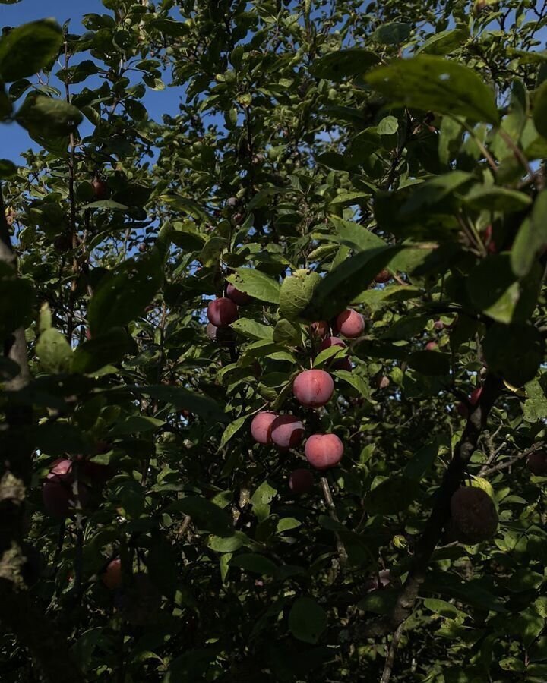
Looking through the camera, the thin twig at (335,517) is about 81.5 cm away.
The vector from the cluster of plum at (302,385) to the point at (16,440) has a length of 31.3 cm.
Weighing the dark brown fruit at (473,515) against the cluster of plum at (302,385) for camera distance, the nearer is the dark brown fruit.
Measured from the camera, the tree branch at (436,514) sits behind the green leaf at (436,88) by 11.5 cm.
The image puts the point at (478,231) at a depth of 53.1 cm.
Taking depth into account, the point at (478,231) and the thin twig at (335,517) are 36.8 cm apart.
